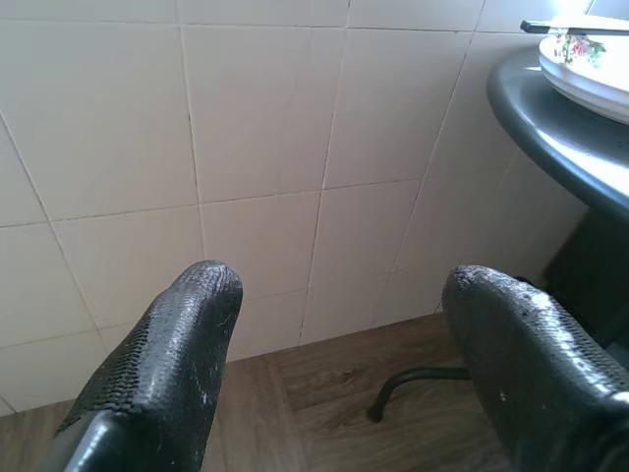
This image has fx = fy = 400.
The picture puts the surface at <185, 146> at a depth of 19.7 inches.
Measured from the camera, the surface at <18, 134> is 16.7 inches away.
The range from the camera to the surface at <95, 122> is 17.5 inches.
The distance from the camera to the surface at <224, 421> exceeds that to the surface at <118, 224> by 9.2 inches.
